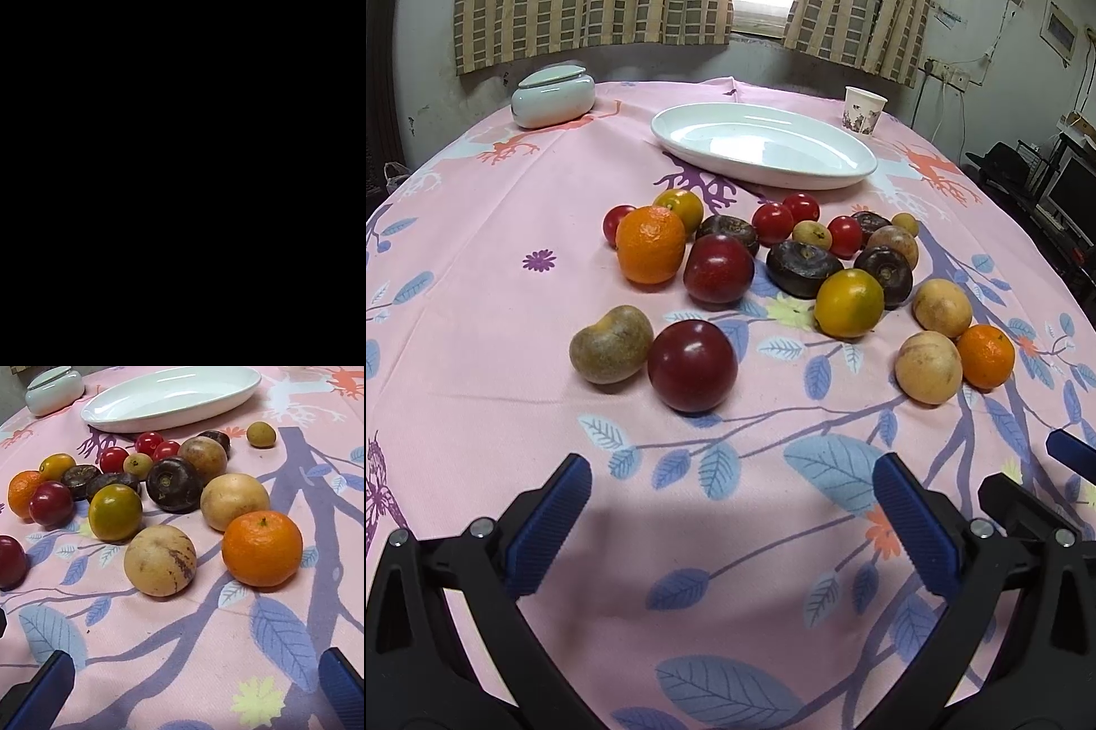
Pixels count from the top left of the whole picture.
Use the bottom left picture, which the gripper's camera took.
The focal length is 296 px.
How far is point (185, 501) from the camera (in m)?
0.205
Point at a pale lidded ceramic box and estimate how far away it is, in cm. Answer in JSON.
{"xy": [54, 387], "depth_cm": 47.1}
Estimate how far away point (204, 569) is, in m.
0.178
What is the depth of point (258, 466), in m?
0.237
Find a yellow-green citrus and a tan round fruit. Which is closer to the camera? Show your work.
Yellow-green citrus: at (114, 513), depth: about 18.6 cm
Tan round fruit: at (160, 560), depth: about 15.0 cm
Compare the depths: 15.0 < 18.6
Closer: tan round fruit
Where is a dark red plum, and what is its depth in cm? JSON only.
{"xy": [4, 561], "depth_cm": 18.2}
